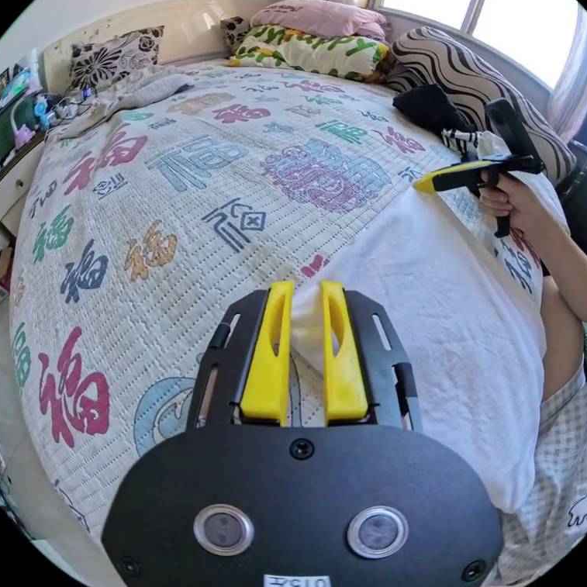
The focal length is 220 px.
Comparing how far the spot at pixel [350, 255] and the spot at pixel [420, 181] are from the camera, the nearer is the spot at pixel [350, 255].
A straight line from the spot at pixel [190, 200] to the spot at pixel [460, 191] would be 509 mm long.
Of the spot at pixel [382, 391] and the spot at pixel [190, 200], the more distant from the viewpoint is the spot at pixel [190, 200].
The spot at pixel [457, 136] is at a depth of 425 mm.
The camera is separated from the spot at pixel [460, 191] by 343 mm.
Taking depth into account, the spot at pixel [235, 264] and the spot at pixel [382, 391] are 191 mm apart.
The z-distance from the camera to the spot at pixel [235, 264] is 222 mm.
